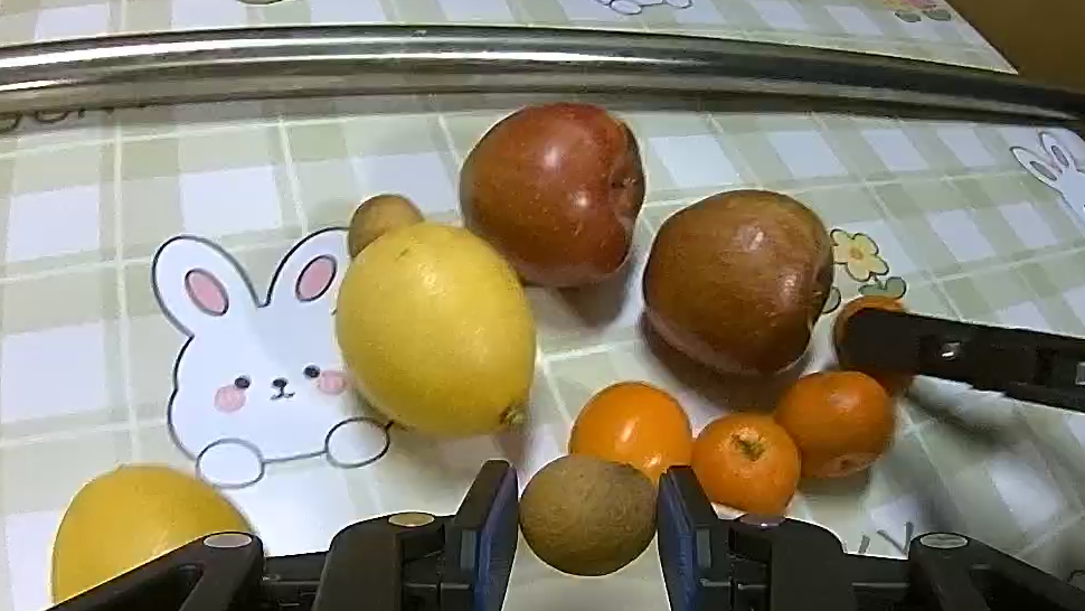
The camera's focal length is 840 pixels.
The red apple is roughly 0.059 m across.
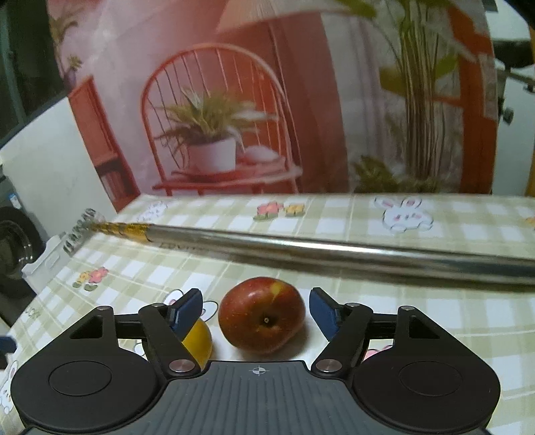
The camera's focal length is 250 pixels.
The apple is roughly 0.065 m across.
